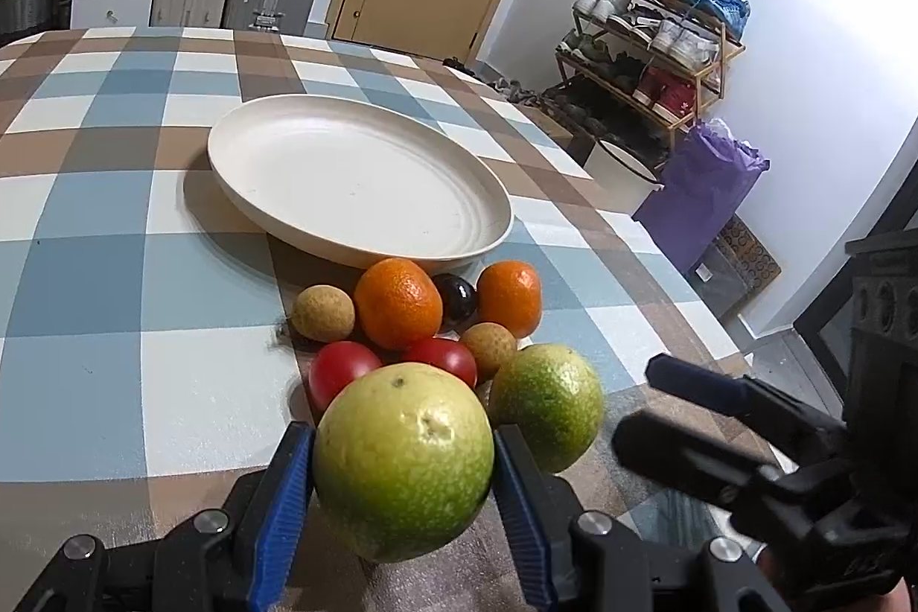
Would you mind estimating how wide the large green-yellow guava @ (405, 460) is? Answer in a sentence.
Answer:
Edge to edge, the large green-yellow guava @ (405, 460) spans 44 mm.
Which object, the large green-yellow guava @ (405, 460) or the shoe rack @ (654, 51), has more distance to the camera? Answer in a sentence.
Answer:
From the camera's viewpoint, the farther of the large green-yellow guava @ (405, 460) and the shoe rack @ (654, 51) is the shoe rack.
